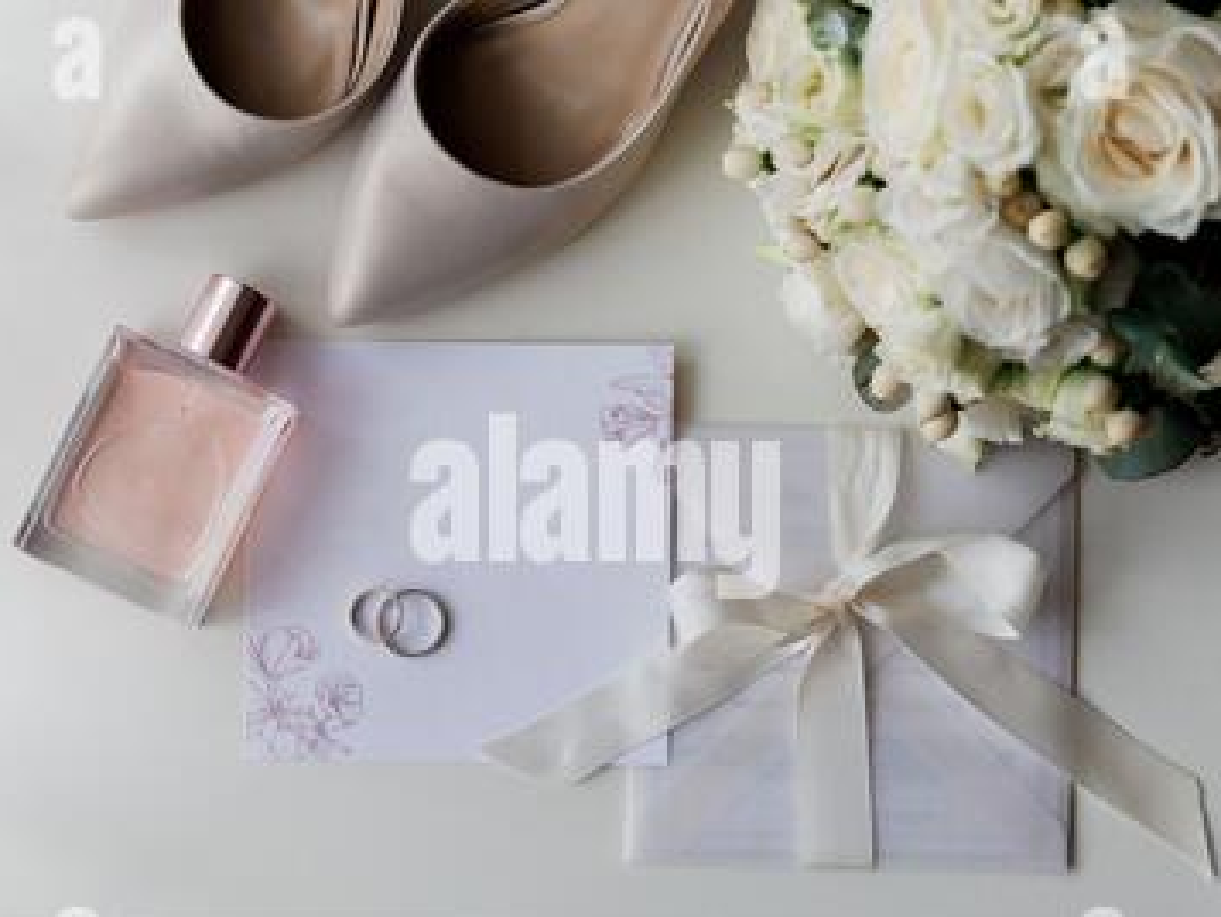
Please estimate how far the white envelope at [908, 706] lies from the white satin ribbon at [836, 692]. 2.4 centimetres
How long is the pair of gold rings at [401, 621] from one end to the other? 3.2 centimetres
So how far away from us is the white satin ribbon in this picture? 78.1 centimetres
